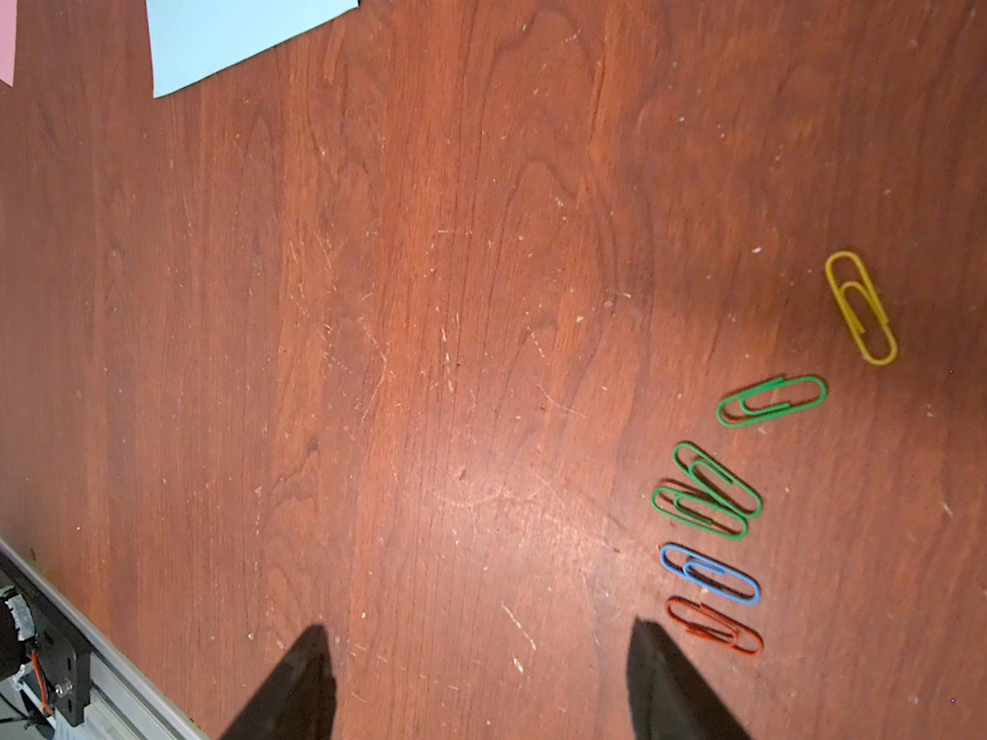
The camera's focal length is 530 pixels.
Q1. Along the approach axis only, how far from the fingertips to the loose clips seen at column 711, row 502? Measure in meters. Tell me briefly.
A1. The loose clips seen at column 711, row 502: 0.062 m.

Q2. Are the gripper and the loose clips seen at column 711, row 502 aligned to within 0.03 m?
A2. No

